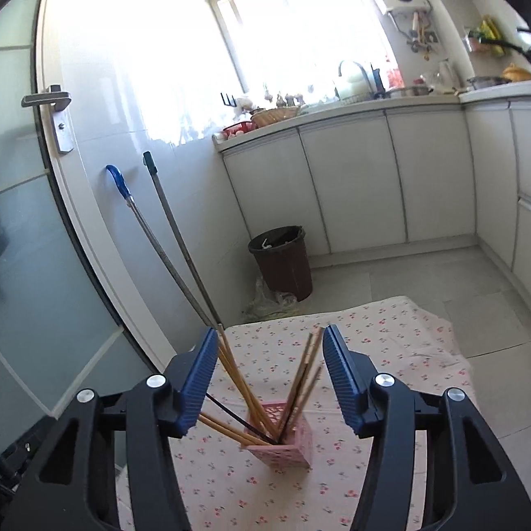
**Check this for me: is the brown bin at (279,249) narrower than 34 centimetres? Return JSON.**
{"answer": true}

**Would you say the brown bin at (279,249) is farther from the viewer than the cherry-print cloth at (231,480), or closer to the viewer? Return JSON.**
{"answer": "farther"}

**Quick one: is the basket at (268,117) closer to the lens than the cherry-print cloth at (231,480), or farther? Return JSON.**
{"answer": "farther"}

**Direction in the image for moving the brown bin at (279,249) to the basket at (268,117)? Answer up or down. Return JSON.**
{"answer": "up"}

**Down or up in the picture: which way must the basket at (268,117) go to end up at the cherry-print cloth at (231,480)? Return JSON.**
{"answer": "down"}

